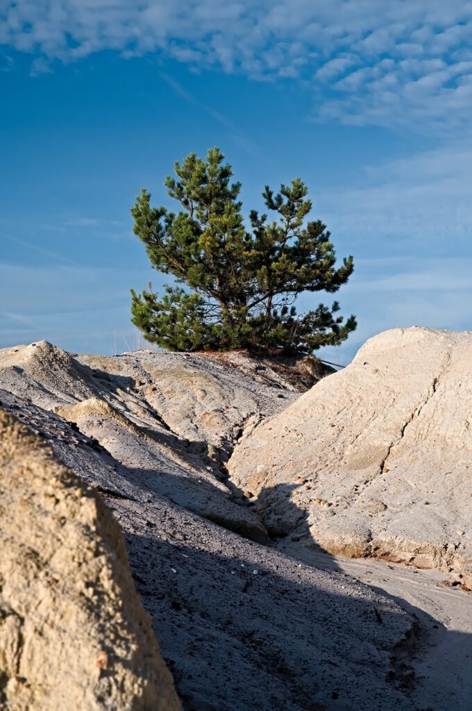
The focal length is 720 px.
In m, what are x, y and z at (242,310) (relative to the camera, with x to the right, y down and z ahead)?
(0.19, -1.31, 21.05)

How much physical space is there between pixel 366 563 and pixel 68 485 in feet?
21.4

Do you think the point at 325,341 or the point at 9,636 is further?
the point at 325,341

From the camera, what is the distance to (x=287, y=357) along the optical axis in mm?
22234

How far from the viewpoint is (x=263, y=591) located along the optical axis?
6.40 meters

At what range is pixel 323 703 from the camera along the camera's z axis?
16.2 ft

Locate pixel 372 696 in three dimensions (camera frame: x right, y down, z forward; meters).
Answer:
(0.99, 2.47, 5.22)

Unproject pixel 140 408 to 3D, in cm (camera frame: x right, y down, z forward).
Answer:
(-197, 110, 1489)

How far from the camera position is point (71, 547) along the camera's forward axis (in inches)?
120

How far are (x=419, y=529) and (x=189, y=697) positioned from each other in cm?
577

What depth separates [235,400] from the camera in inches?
615

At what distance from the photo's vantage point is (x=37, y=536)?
10.2 feet

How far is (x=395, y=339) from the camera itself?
42.7 ft

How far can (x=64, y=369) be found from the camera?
15.0 meters

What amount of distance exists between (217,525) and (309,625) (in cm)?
256

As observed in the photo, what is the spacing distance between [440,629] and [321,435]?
16.2 feet

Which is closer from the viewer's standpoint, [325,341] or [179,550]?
[179,550]

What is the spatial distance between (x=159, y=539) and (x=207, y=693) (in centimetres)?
231

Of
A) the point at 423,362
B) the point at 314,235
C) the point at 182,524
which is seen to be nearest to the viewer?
the point at 182,524

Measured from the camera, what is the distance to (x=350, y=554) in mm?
9234

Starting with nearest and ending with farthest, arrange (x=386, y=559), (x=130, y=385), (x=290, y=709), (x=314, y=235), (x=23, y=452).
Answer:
1. (x=23, y=452)
2. (x=290, y=709)
3. (x=386, y=559)
4. (x=130, y=385)
5. (x=314, y=235)

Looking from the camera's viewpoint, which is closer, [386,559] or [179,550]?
[179,550]

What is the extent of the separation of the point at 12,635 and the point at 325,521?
7395 mm
